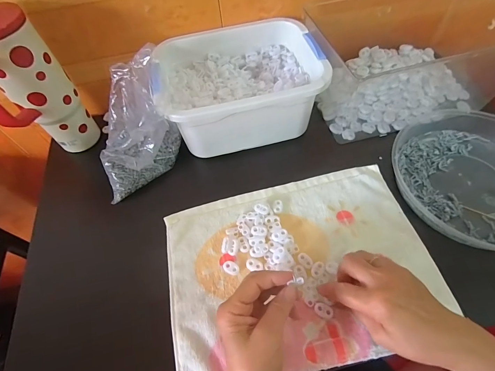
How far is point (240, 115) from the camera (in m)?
0.409
